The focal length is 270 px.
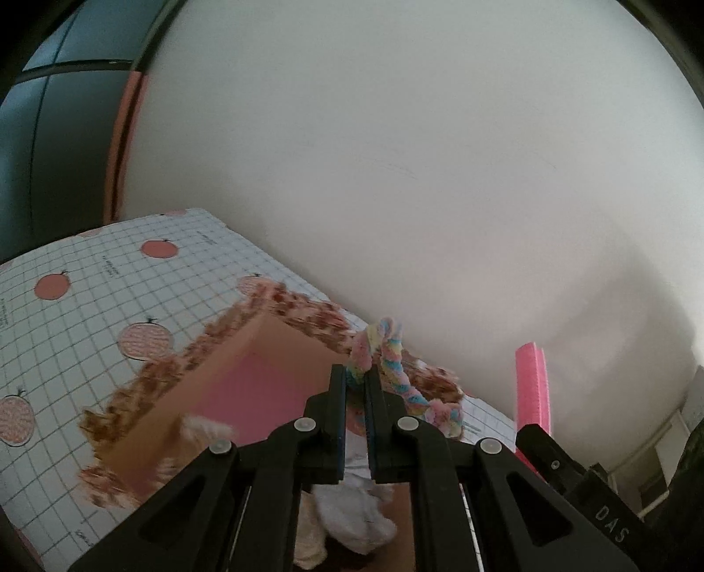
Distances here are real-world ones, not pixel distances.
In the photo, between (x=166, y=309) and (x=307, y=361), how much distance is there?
20.7cm

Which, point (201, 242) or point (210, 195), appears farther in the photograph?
point (210, 195)

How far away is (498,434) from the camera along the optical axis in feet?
1.249

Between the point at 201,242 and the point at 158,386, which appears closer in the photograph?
the point at 158,386

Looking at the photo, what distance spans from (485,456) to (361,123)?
527 mm

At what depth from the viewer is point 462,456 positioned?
0.216 feet

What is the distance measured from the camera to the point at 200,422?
0.626 ft

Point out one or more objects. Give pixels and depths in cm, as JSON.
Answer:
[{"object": "frilled box", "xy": [145, 396], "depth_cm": 13.0}]

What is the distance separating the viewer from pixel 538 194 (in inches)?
13.57

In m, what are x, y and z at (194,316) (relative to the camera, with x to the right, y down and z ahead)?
(-0.209, 0.018, 0.320)

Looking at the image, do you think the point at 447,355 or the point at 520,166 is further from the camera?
the point at 447,355

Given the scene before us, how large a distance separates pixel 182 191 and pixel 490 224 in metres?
0.840

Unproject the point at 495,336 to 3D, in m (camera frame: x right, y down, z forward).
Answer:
(0.272, 0.064, 0.453)

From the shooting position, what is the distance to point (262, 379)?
11.43 inches

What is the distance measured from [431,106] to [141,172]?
1.103 m

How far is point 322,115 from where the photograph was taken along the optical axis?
1.474ft

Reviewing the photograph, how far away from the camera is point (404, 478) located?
2.64 inches

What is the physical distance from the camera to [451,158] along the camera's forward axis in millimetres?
389
